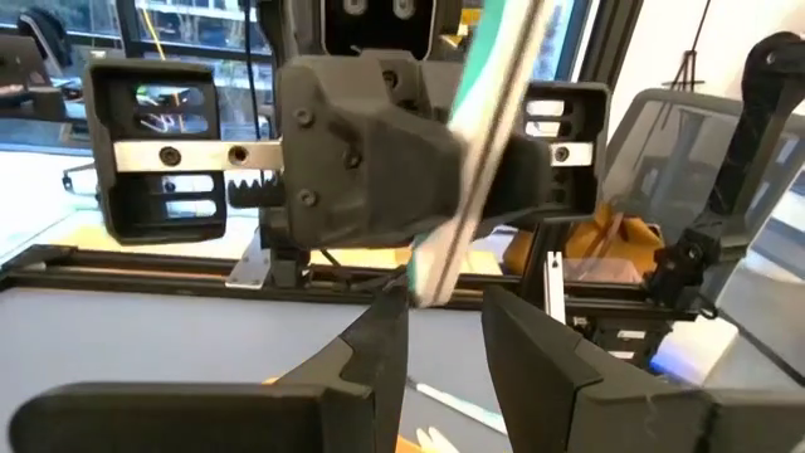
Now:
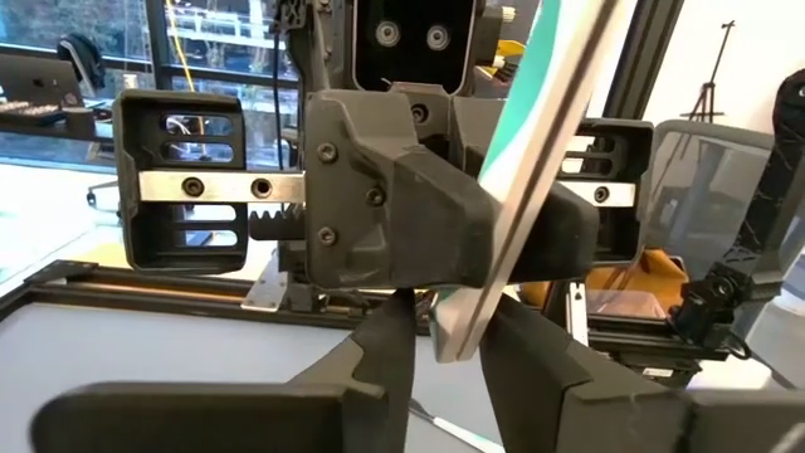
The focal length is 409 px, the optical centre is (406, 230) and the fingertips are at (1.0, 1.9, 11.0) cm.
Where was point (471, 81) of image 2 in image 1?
[437, 49]
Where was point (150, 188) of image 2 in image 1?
[125, 158]
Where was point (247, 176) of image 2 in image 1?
[223, 144]
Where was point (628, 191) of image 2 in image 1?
[586, 151]
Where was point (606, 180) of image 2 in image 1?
[566, 141]
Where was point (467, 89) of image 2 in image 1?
[434, 56]
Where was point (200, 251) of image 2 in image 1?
[179, 221]
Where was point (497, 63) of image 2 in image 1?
[461, 32]
